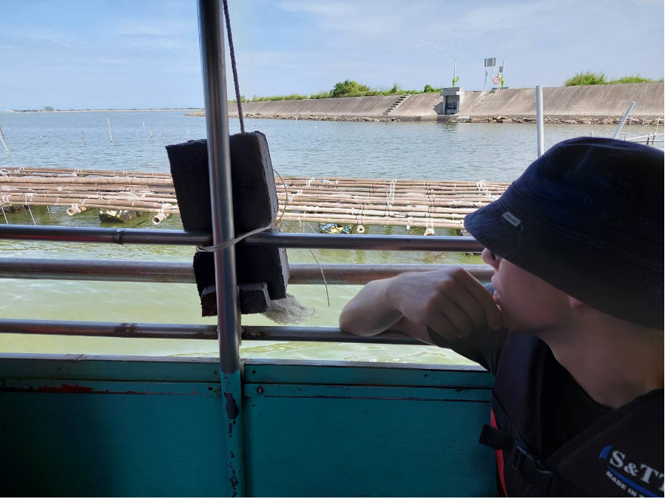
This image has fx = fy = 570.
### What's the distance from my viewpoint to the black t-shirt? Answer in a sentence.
The black t-shirt sits 1.07 metres from the camera.

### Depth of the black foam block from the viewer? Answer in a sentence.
The camera is separated from the black foam block by 1.34 metres.

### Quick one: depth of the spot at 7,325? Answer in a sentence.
The spot at 7,325 appears at a camera distance of 1.44 metres.

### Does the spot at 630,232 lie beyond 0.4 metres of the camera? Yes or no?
yes

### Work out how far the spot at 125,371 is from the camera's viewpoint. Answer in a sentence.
The image puts the spot at 125,371 at a depth of 1.47 metres.

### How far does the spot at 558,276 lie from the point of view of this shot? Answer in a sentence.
The distance from the camera to the spot at 558,276 is 0.87 metres.

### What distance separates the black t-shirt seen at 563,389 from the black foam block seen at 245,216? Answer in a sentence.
The black t-shirt seen at 563,389 and the black foam block seen at 245,216 sit about 0.77 metres from each other.

